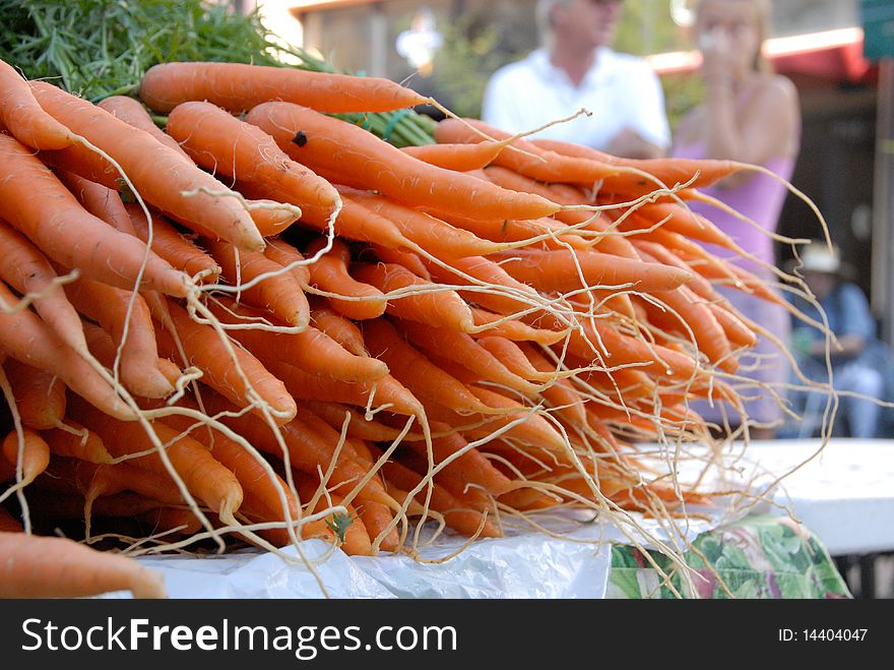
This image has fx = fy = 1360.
| the white collared shirt at (561, 98) observed depth (cm) | 409 |
